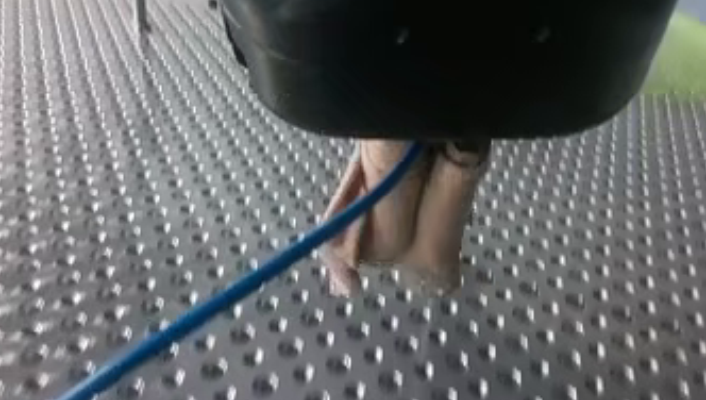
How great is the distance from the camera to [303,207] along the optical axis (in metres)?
0.341

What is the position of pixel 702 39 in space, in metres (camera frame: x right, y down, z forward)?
(0.332, -0.153, 0.605)

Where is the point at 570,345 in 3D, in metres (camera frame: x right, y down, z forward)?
(0.089, 0.059, 0.261)

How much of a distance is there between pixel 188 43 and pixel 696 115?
0.419m

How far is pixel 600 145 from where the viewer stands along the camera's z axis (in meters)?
0.434

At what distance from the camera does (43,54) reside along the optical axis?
508 mm

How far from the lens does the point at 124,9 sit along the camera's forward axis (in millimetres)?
634

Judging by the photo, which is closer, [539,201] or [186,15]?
[539,201]

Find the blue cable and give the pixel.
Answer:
[205, 311]

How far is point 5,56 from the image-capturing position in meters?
0.496

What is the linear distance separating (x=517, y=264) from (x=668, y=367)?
3.07 inches

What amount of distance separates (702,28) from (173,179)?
0.522m

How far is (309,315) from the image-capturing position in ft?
0.874

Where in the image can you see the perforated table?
(607, 330)

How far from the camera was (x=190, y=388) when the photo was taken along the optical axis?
22.9 cm

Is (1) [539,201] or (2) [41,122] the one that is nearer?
(1) [539,201]

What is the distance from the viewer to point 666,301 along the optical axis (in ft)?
0.960

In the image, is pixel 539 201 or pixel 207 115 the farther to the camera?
pixel 207 115

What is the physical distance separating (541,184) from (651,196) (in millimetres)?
64
